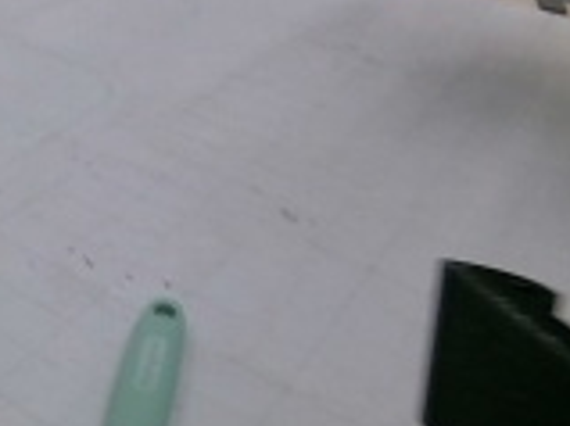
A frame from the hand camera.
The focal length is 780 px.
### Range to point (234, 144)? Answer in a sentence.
The depth is 37.7cm.

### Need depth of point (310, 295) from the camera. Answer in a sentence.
It's about 29.5cm away.

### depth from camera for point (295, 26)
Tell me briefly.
Depth: 52.7cm.

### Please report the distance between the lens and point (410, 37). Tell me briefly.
54.8cm or so.

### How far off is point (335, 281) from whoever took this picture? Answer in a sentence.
The camera is 30.7cm from point (335, 281).

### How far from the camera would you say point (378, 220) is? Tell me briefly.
35.0cm.

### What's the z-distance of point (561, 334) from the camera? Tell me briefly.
8.9cm, roughly.

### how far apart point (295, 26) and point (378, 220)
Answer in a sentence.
It comes to 21.8cm.

